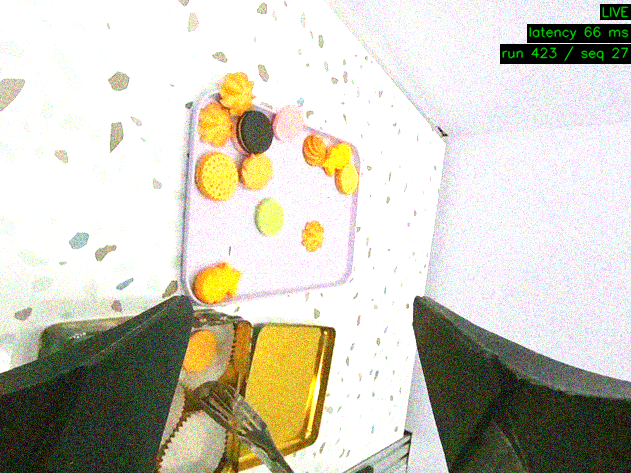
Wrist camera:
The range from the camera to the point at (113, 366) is nine centimetres.
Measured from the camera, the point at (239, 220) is forty-three centimetres away.
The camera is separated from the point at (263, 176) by forty-three centimetres.
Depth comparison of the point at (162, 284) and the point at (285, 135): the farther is the point at (285, 135).
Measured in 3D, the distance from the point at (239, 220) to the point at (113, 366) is thirty-four centimetres.
